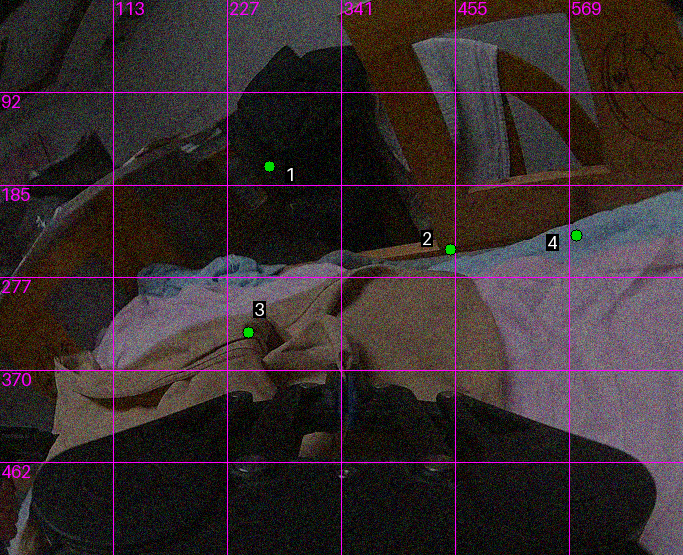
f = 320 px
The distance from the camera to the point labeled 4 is 7.4 inches.
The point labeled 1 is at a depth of 26.0 inches.
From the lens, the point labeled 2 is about 12.2 inches away.
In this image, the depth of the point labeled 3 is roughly 7.2 inches.
